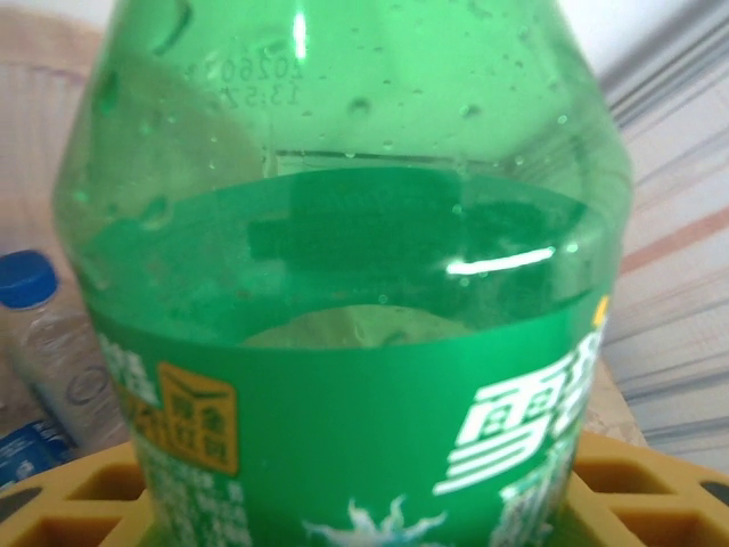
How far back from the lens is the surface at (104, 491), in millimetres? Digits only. 72
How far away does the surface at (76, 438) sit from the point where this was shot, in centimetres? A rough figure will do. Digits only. 30
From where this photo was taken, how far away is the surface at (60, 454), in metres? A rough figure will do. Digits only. 0.29
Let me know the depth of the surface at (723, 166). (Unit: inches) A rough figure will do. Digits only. 27
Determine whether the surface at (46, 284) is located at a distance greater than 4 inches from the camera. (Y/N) Y.
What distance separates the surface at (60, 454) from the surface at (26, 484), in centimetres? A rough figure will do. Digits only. 29
